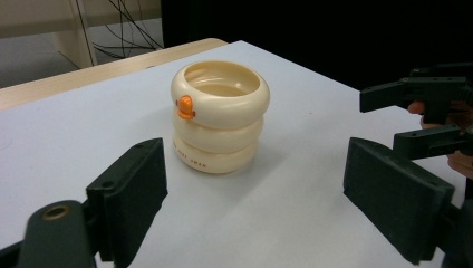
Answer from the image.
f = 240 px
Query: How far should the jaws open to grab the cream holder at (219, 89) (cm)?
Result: 9.1
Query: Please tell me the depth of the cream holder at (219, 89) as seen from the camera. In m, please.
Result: 0.285
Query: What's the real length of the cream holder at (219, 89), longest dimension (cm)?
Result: 12.7
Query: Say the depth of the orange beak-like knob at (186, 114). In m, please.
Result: 0.221
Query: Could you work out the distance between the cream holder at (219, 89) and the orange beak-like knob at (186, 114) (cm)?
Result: 7.7
